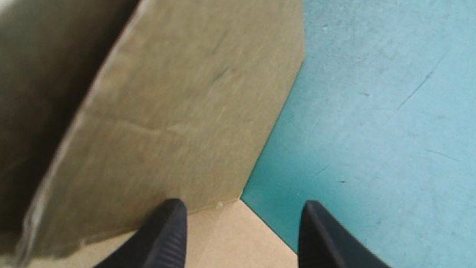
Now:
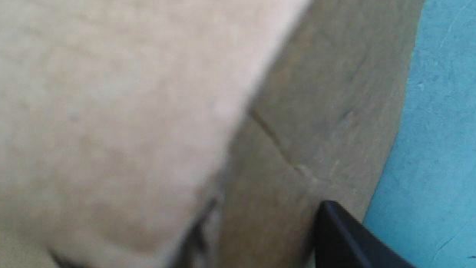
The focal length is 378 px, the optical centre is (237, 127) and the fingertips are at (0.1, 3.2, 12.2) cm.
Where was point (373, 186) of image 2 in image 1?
[275, 112]
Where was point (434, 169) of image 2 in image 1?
[324, 106]
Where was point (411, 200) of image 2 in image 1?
[300, 131]
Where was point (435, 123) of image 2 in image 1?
[332, 65]
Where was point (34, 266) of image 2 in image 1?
out of view
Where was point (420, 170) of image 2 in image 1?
[312, 106]
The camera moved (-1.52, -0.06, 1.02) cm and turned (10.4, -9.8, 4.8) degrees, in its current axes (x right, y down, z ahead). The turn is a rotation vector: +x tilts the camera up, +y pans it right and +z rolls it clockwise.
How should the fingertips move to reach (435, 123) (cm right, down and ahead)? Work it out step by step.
In image 1: (332, 65)
Lens distortion: small
Corrected for the turn = (332, 65) rotated by (-10.4, 9.8, -4.8) degrees = (400, 122)
Disparity in x = 400 − 435 = -35 px
Pixels from centre = 400 − 237 = 163 px
Depth = (focal length × move right − pixels from centre × move ahead) / disparity = (378 × (-1.52) − 163 × 1.02) / (-35) = (-574.56 − 166.26) / (-35) = -740.82 / (-35) = 21.2 cm
Right of the camera = (x − centre x) × depth / focal length = (435 − 237) × 21.2 / 378 = 11.1 cm
Down from the camera = (y − centre y) × depth / focal length = (123 − 127) × 21.2 / 378 = -0.2 cm
Offset = (right, down, depth) − fingertips = (11.1, -0.2, 21.2) − (0.1, 3.2, 12.2) = (11.0, -3.4, 9.0) cm
Between the fingers? no
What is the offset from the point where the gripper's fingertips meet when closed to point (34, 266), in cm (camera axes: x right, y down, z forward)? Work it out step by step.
In image 1: out of view, so can't triangulate
Estimated depth ≈ 28.6 cm
Right of the camera ≈ -15.1 cm
Down from the camera ≈ 10.4 cm
Offset = (right, down, depth) − fingertips = (-15.1, 10.4, 28.6) − (0.1, 3.2, 12.2) = (-15.2, 7.2, 16.4) cm
Between the fingers? no
